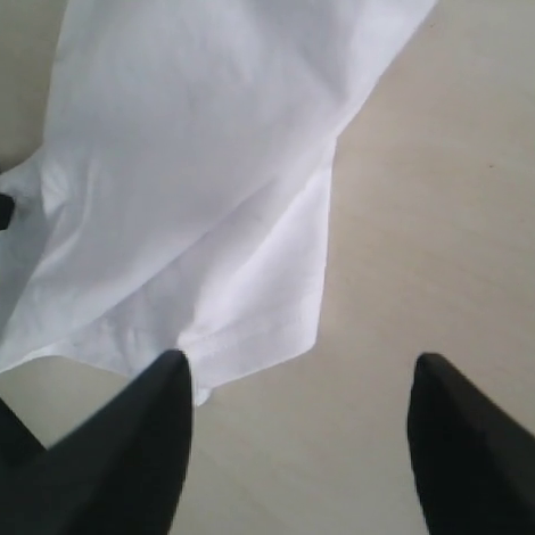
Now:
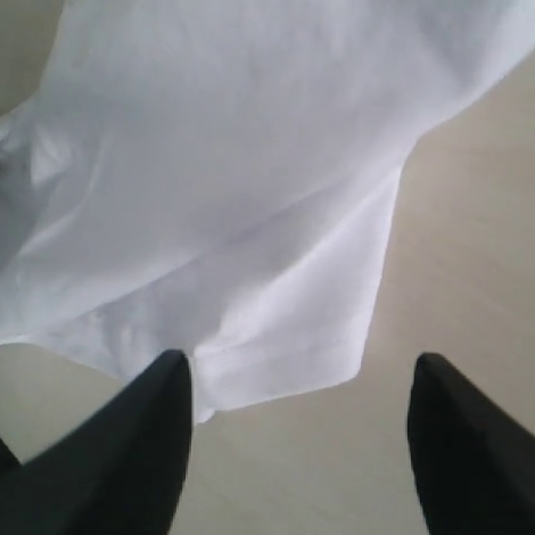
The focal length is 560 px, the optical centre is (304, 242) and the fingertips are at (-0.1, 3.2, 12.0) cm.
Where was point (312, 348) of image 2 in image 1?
[273, 327]
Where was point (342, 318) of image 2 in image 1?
[294, 299]
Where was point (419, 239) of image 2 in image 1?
[352, 229]
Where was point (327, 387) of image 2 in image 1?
[289, 359]
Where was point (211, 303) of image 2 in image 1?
[188, 298]
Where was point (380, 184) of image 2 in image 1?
[308, 184]
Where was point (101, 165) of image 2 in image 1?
[94, 187]
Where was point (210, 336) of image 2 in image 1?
[187, 325]
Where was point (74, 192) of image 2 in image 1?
[76, 216]
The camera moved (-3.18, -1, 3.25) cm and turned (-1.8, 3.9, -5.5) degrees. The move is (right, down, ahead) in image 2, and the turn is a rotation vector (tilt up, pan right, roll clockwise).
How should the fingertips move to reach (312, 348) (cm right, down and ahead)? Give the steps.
Match in image 1: (273, 327)
Lens distortion: small
Without the rotation = (273, 327) rotated by (1.8, -3.9, 5.5) degrees = (228, 304)
Parallax in x = 228 − 312 = -84 px
Pixels from centre = 228 − 304 = -76 px
Depth = (focal length × move right − pixels from centre × move ahead) ÷ parallax = (560 × (-3.18) − (-76) × 3.25) ÷ (-84) = (-1780.8 − (-247)) ÷ (-84) = -1533.8 ÷ (-84) = 18.3 cm
Right of the camera = (x − centre x) × depth ÷ focal length = (312 − 304) × 18.3 ÷ 560 = 0.3 cm
Down from the camera = (y − centre y) × depth ÷ focal length = (348 − 242) × 18.3 ÷ 560 = 3.5 cm
Offset = (right, down, depth) − fingertips = (0.3, 3.5, 18.3) − (-0.1, 3.2, 12.0) = (0.4, 0.3, 6.3) cm
Between the fingers? no
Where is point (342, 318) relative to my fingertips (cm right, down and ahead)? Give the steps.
Match in image 1: (294, 299)
Lens distortion: small
Without the rotation = (294, 299) rotated by (1.8, -3.9, 5.5) degrees = (251, 278)
Parallax in x = 251 − 342 = -91 px
Pixels from centre = 251 − 304 = -53 px
Depth = (focal length × move right − pixels from centre × move ahead) ÷ parallax = (560 × (-3.18) − (-53) × 3.25) ÷ (-91) = (-1780.8 − (-172.25)) ÷ (-91) = -1608.55 ÷ (-91) = 17.7 cm
Right of the camera = (x − centre x) × depth ÷ focal length = (342 − 304) × 17.7 ÷ 560 = 1.2 cm
Down from the camera = (y − centre y) × depth ÷ focal length = (318 − 242) × 17.7 ÷ 560 = 2.4 cm
Offset = (right, down, depth) − fingertips = (1.2, 2.4, 17.7) − (-0.1, 3.2, 12.0) = (1.3, -0.8, 5.7) cm
Between the fingers? no
